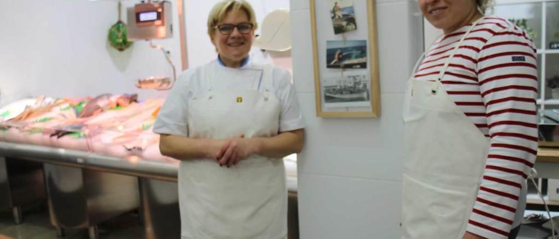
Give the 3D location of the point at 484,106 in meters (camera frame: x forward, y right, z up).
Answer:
(1.16, 0.50, 0.03)

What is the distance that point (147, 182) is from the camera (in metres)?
3.22

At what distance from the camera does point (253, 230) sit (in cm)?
194

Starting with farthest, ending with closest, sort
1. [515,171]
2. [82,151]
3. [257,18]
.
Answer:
[257,18] > [82,151] > [515,171]

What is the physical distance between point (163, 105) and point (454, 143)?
116cm

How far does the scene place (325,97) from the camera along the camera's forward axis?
76.8 inches

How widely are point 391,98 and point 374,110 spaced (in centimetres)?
8

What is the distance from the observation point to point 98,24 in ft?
15.9

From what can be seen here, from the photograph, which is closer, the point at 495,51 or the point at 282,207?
the point at 495,51

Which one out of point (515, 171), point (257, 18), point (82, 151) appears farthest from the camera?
point (257, 18)

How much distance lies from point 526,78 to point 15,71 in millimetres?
4492

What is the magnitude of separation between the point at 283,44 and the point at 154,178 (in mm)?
1276

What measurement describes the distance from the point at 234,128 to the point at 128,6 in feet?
11.5

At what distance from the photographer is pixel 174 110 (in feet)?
6.29

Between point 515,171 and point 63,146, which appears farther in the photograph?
point 63,146

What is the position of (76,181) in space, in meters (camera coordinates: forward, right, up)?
(3.56, -1.51, -0.46)

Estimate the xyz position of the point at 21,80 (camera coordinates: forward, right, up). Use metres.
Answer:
(4.45, -2.39, 0.36)

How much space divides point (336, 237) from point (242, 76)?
79 centimetres

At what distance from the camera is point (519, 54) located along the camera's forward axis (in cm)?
110

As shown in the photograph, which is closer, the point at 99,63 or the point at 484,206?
the point at 484,206

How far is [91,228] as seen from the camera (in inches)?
149

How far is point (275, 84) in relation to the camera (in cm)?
196

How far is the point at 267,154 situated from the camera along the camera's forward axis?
1874 millimetres
